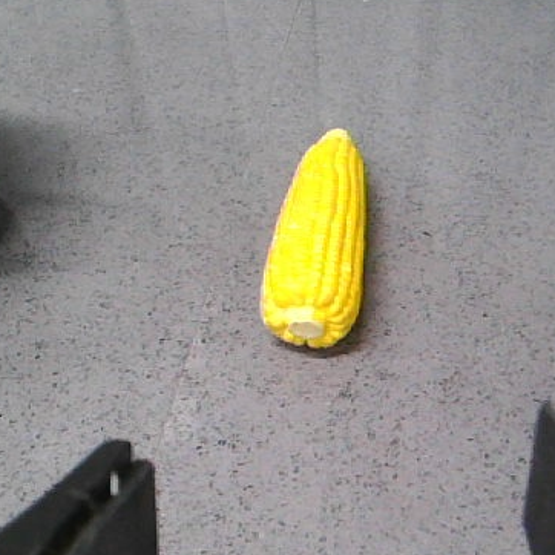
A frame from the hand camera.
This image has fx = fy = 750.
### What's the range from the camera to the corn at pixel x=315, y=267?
37.3 centimeters

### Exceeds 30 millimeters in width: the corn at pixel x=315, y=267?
yep

